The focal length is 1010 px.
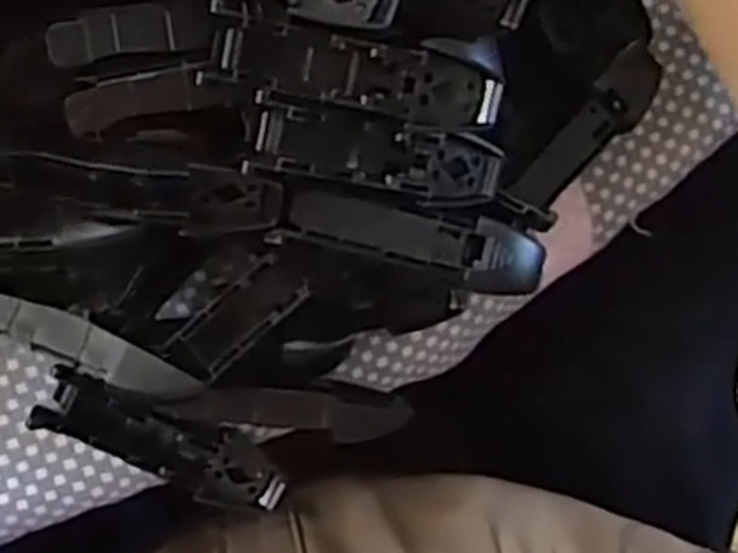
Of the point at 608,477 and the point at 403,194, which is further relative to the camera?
the point at 608,477

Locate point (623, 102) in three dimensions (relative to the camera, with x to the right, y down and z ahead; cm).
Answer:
(6.7, -4.6, 27.7)

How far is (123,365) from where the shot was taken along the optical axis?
0.744ft

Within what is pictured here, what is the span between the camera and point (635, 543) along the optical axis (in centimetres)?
30.0

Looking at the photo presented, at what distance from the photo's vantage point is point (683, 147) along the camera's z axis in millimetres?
304

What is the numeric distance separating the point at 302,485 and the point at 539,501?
79mm

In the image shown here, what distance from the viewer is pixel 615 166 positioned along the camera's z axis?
0.985ft

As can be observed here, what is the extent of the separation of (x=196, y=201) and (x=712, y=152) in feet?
0.523

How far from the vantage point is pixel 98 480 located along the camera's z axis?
0.268 meters

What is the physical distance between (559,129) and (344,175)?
7.1cm

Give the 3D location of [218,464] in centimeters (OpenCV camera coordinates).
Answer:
(-4.1, 5.1, 27.0)

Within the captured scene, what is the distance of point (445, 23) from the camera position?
23.6 cm

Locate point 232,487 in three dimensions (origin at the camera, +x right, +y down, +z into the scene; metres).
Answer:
(-0.037, 0.057, 0.271)

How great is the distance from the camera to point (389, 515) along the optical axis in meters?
0.327

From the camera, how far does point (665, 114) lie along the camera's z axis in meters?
0.303

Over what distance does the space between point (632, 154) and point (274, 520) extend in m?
0.160

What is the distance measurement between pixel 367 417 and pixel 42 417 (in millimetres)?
85

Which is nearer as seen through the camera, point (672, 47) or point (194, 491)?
point (194, 491)

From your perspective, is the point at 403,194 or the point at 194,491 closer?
the point at 403,194

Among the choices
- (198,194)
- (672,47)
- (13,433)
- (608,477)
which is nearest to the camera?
(198,194)

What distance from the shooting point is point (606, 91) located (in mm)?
273

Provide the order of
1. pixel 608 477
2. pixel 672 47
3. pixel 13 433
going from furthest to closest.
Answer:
pixel 608 477 > pixel 672 47 > pixel 13 433

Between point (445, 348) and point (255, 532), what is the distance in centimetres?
9.2
